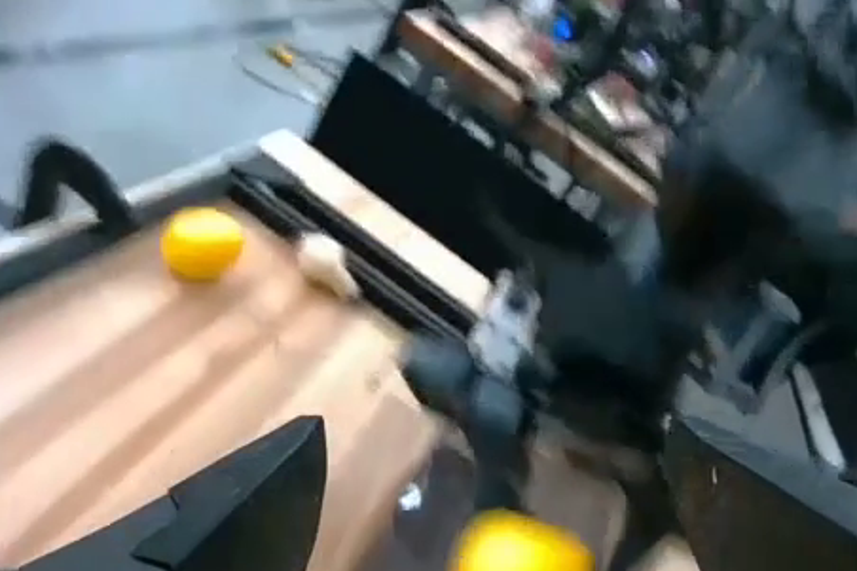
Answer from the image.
**Check whether the yellow lemon at column 201, row 239 measures more than 14 cm from side to side. Answer yes or no.**
No.

**I'd like the distance from the camera to the yellow lemon at column 201, row 239.**
Approx. 48.2 cm.

